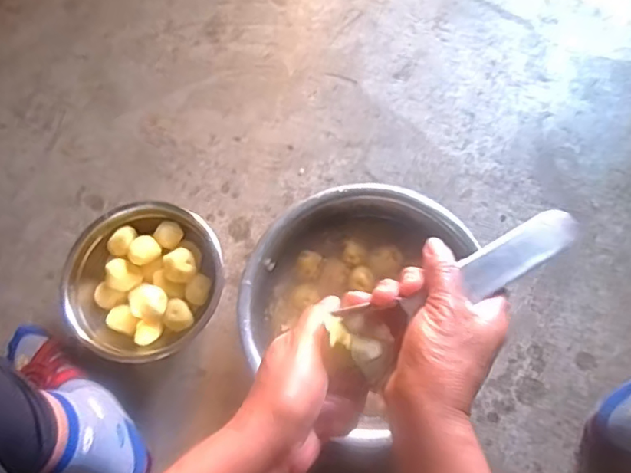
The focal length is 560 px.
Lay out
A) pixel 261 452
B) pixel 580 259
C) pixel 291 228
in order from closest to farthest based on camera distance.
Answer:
1. pixel 261 452
2. pixel 291 228
3. pixel 580 259

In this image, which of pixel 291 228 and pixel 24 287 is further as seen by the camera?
pixel 24 287

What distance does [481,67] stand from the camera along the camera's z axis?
83.6 centimetres

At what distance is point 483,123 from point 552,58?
0.15 m

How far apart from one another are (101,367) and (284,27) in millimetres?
554

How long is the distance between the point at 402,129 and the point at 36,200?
525 mm

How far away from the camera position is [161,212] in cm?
71.1

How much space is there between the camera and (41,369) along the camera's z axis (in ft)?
2.21

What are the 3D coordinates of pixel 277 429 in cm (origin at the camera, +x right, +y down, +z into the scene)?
(-2.2, 11.3, 32.9)

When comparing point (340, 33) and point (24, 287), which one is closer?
point (24, 287)

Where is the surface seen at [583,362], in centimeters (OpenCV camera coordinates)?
(33.2, 15.7, 70.0)

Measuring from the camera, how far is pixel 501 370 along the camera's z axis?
0.70 m

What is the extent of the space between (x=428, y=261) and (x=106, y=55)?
2.242 ft

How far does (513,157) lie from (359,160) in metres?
0.21

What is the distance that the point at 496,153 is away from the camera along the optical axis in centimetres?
78.7

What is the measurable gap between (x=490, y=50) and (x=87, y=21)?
0.62 metres

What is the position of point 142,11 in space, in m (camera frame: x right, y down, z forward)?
(-0.268, -0.349, 0.876)

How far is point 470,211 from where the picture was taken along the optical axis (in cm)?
75.9

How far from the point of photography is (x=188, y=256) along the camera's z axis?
70.6 centimetres

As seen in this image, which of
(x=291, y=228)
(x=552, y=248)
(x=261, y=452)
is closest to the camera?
(x=261, y=452)

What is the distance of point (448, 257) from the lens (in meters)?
0.40

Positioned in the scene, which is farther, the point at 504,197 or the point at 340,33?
the point at 340,33

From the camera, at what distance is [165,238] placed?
2.341ft
